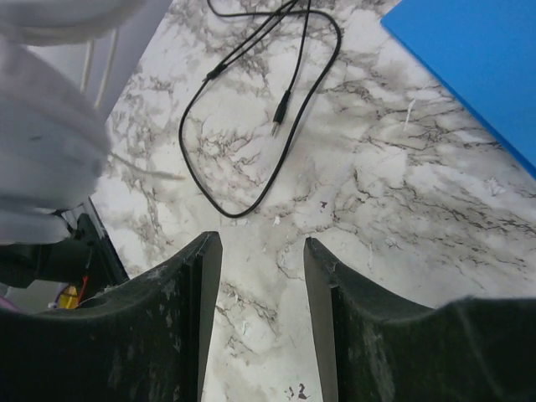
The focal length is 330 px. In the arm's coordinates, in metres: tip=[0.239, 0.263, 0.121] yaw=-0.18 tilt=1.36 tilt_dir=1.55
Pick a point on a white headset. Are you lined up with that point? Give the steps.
White headset: at (54, 141)
Going straight down, the gripper lands at: (357, 283)
Error right in the image ≈ 0.019 m, after correcting for the viewing angle (in raw pixels, the point is left of the landing spot)
Error up in the image ≈ -0.004 m
Image right, in the arm's axes = (cos(yaw), sin(yaw)) = (cos(-0.18), sin(-0.18)) = (0.984, -0.179)
Image up, in the arm's axes = (-sin(yaw), cos(yaw)) = (0.179, 0.984)
Move = error right × image right + error up × image up = 0.019 × (0.984, -0.179) + (-0.004) × (0.179, 0.984) = (0.018, -0.007) m
Target = tip + move = (0.239, 0.263) + (0.018, -0.007) = (0.257, 0.256) m
Distance to move = √(0.018² + (-0.007)²) = 0.019 m
Lined up (within 0.02 m)? 0.019 < 0.02, so yes
